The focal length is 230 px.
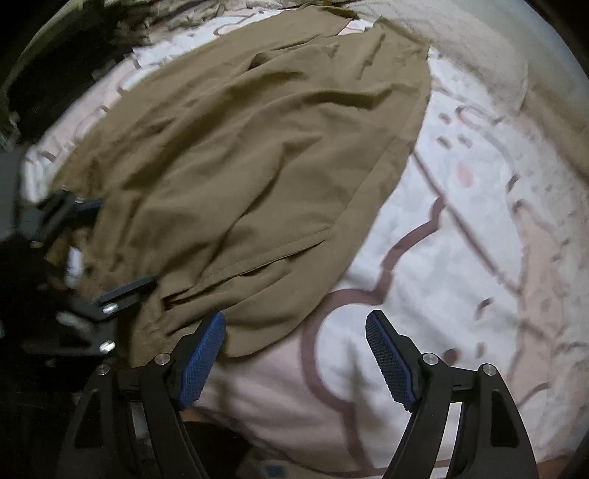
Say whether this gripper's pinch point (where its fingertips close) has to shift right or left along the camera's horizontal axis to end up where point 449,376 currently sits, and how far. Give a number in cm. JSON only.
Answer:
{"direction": "right", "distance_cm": 5.6}

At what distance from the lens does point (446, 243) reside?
0.195 metres

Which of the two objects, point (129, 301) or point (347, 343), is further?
point (347, 343)

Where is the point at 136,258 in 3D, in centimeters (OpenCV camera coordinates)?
(-12.8, 0.6, 14.3)

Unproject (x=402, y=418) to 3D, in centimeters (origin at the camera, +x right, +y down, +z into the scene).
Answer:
(8.8, 14.2, 13.6)

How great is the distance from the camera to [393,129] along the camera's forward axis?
0.243 m

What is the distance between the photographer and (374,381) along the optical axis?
149mm

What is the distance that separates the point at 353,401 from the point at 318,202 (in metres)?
0.167

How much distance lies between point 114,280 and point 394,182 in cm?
26.8

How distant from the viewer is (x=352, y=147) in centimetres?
21.6

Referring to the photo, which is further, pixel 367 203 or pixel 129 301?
pixel 367 203

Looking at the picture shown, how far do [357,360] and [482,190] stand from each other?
277mm

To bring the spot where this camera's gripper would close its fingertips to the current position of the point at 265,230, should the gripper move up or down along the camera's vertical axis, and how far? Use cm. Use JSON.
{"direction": "up", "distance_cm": 5.2}

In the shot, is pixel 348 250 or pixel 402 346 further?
pixel 348 250

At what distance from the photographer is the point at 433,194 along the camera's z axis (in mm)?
214

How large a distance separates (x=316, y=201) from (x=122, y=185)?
18.2 cm

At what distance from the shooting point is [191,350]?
0.081 m

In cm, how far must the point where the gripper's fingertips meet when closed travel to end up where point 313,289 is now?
3.7

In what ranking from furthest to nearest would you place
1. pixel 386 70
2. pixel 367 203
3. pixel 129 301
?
pixel 386 70, pixel 367 203, pixel 129 301

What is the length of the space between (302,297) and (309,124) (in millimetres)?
175

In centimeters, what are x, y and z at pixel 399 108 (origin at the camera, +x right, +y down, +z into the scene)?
(14.8, -21.0, 26.2)

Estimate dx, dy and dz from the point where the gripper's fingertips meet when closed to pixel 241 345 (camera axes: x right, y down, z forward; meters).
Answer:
(-0.043, 0.033, 0.020)

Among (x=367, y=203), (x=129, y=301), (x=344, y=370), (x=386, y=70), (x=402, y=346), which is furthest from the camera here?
(x=386, y=70)

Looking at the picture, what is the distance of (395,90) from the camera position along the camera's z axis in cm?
27.8

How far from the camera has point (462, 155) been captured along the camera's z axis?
0.802 feet

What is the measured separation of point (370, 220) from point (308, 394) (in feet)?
0.507

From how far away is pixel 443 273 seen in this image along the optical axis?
183mm
